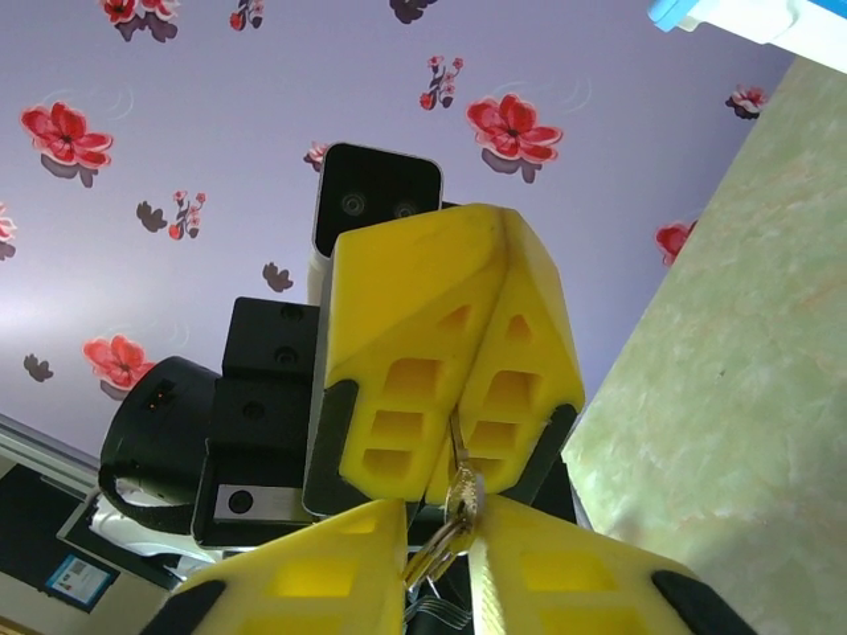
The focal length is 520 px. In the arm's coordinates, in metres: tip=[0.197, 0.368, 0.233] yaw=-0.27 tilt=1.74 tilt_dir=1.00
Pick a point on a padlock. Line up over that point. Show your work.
Padlock: pixel (459, 506)
Going straight down, the gripper lands at: (436, 520)
Offset right in the image ~ 0.006 m
Offset up in the image ~ -0.006 m (measured in the arm's xy plane; from this camera angle, the point appears above the landing spot)
Image right, in the arm's axes = (cos(yaw), sin(yaw)) = (cos(-0.27), sin(-0.27)) = (0.964, -0.267)
Image up, in the arm's axes = (-sin(yaw), cos(yaw)) = (0.267, 0.964)
Move = offset right * image right + offset up * image up = 0.006 * (0.964, -0.267) + (-0.006) * (0.267, 0.964) = (0.004, -0.007) m
Target = tip + move = (0.197, 0.368) + (0.004, -0.007) = (0.201, 0.361) m
Length of the move = sqrt(0.004**2 + (-0.007)**2) = 0.008 m
Lined up before moving (within 0.02 m)? 0.008 < 0.02, so yes
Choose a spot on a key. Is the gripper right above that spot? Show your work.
Key: pixel (457, 451)
Going straight down, the gripper lands at: (436, 520)
Offset right in the image ~ 0.011 m
Offset up in the image ~ 0.004 m
Image right, in the arm's axes = (cos(yaw), sin(yaw)) = (cos(-0.27), sin(-0.27)) = (0.964, -0.267)
Image up, in the arm's axes = (-sin(yaw), cos(yaw)) = (0.267, 0.964)
Move = offset right * image right + offset up * image up = 0.011 * (0.964, -0.267) + 0.004 * (0.267, 0.964) = (0.012, 0.001) m
Target = tip + move = (0.197, 0.368) + (0.012, 0.001) = (0.209, 0.369) m
Length of the move = sqrt(0.012**2 + 0.001**2) = 0.012 m
Lined up (within 0.02 m)? 0.012 < 0.02, so yes
